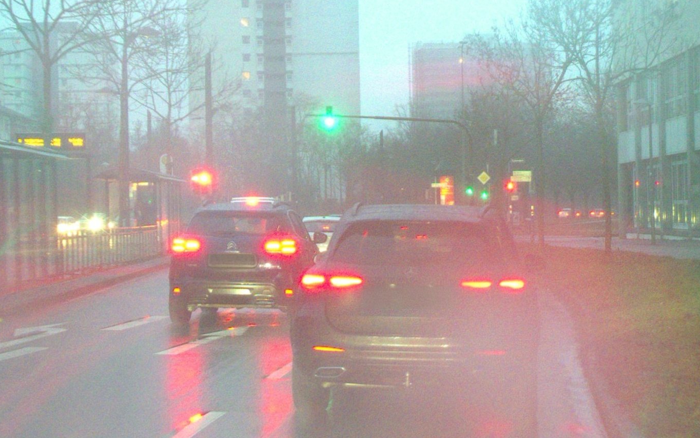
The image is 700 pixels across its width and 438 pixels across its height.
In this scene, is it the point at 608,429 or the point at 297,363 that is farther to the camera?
the point at 297,363

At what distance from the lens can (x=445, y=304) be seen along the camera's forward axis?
12285 millimetres

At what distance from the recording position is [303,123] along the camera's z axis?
12.2 metres

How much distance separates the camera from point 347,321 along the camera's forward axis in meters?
12.4

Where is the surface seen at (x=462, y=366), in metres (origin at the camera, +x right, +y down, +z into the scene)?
(0.78, 1.02, 12.19)

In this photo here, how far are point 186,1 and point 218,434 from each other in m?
27.0

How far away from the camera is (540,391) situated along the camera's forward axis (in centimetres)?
1217

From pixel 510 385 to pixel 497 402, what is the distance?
150mm

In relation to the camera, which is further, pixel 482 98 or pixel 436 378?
pixel 436 378

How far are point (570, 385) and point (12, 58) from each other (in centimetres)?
2574

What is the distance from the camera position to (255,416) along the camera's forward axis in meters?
12.2

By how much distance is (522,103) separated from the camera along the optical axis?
1037 centimetres

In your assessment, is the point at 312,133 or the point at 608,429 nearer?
the point at 608,429

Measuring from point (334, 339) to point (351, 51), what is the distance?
202 cm

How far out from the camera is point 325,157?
1229 centimetres

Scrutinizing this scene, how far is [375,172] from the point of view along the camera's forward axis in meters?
12.3

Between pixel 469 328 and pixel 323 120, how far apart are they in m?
1.77

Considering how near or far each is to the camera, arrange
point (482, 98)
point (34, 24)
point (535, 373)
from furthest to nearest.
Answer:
point (34, 24) → point (535, 373) → point (482, 98)

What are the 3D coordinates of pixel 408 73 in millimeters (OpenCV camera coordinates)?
(407, -1009, 12267)

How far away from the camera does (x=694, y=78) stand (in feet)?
33.3

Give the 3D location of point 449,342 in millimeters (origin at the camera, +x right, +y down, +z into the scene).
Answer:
(697, 858, 12242)

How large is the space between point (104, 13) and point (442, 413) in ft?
84.8

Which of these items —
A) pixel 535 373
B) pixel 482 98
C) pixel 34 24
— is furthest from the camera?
pixel 34 24
